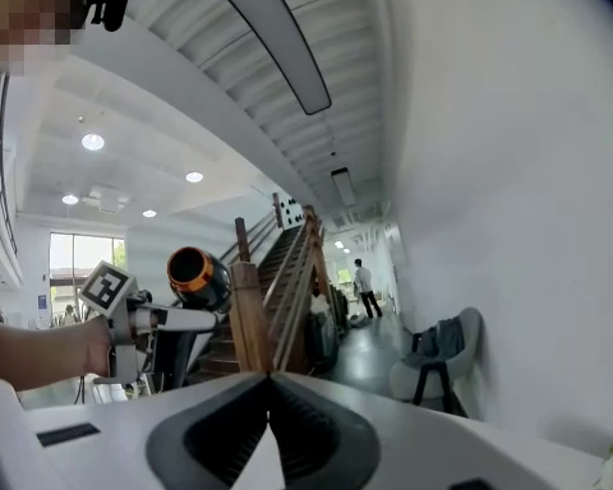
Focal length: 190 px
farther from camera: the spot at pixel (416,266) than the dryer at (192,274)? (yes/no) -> yes
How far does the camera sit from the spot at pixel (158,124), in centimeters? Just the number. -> 361.5
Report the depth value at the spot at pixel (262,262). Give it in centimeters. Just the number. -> 402.9
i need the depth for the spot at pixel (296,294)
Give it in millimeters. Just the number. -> 2051
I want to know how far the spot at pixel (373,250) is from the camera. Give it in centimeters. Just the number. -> 512.1
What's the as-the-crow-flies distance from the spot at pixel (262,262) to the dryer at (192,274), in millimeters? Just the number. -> 3887
